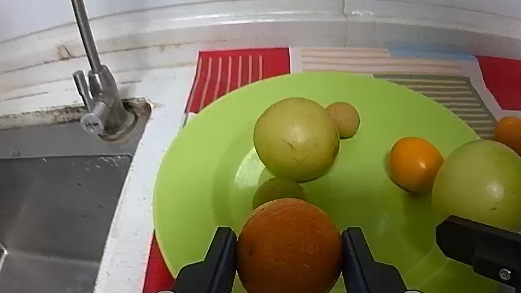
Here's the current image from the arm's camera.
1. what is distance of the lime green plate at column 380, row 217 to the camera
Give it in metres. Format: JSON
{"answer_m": 0.191}
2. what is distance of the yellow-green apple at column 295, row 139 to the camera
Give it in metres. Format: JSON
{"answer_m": 0.185}
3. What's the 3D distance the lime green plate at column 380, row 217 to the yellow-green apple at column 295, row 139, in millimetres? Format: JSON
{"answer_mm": 68}
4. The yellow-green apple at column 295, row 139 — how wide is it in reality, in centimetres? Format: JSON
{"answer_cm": 4.8}
